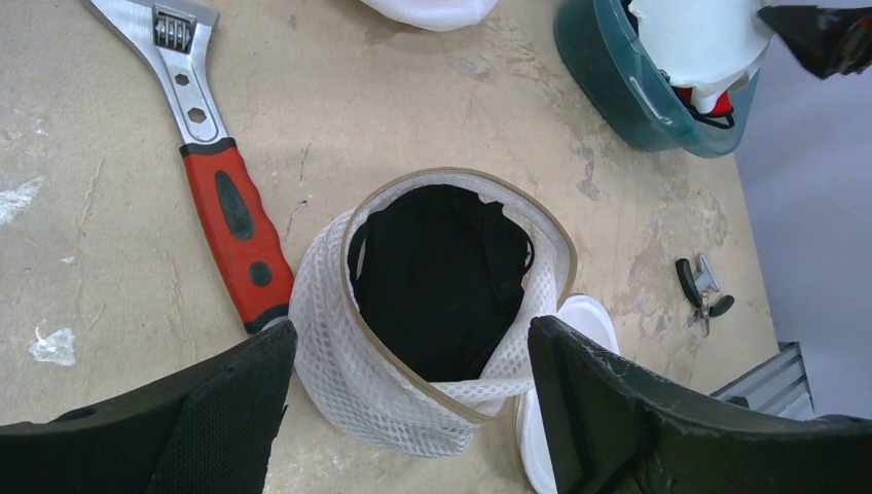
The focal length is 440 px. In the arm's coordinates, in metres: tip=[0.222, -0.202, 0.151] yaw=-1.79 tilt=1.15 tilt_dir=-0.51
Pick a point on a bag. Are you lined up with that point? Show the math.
Bag: at (409, 416)
Spot straight below the gripper: (361, 331)
Gap right in the picture ≈ 0.032 m
Gap up in the picture ≈ -0.038 m
Picture right, in the arm's axes = (cos(yaw), sin(yaw)) = (cos(-1.79), sin(-1.79)) = (-0.217, -0.976)
Picture up, in the arm's axes = (-sin(yaw), cos(yaw)) = (0.976, -0.217)
Move = gap right × picture right + gap up × picture up = 0.032 × (-0.217, -0.976) + (-0.038) × (0.976, -0.217) = (-0.044, -0.023) m
Goal = tip + move = (0.222, -0.202) + (-0.044, -0.023) = (0.178, -0.225) m
Length of the move = √((-0.044)² + (-0.023)²) = 0.050 m
Lined up (within 0.02 m)? 0.050 ≥ 0.02, so no
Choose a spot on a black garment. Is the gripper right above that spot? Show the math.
Black garment: at (443, 270)
Spot straight below the gripper: (361, 331)
Gap right in the picture ≈ 0.068 m
Gap up in the picture ≈ 0.040 m
Picture right, in the arm's axes = (cos(yaw), sin(yaw)) = (cos(-1.79), sin(-1.79)) = (-0.217, -0.976)
Picture up, in the arm's axes = (-sin(yaw), cos(yaw)) = (0.976, -0.217)
Move = gap right × picture right + gap up × picture up = 0.068 × (-0.217, -0.976) + 0.040 × (0.976, -0.217) = (0.024, -0.075) m
Goal = tip + move = (0.222, -0.202) + (0.024, -0.075) = (0.246, -0.277) m
Length of the move = √(0.024² + (-0.075)²) = 0.079 m
Lined up (within 0.02 m)? 0.079 ≥ 0.02, so no
